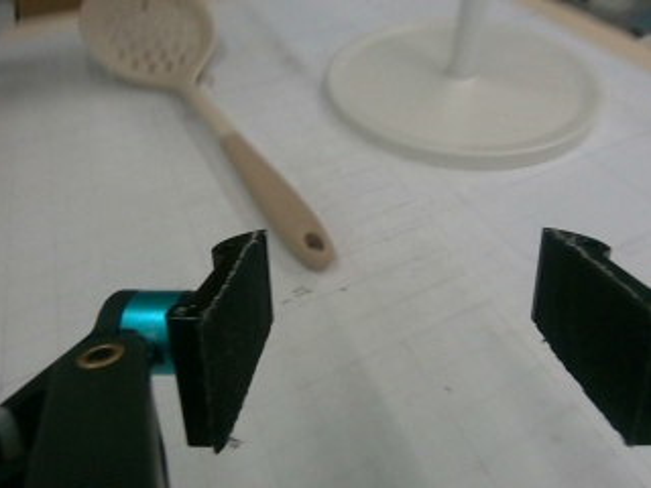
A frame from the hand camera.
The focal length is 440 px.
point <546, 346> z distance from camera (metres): 0.190
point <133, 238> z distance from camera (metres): 0.255
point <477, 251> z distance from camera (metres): 0.231
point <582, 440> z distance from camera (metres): 0.163
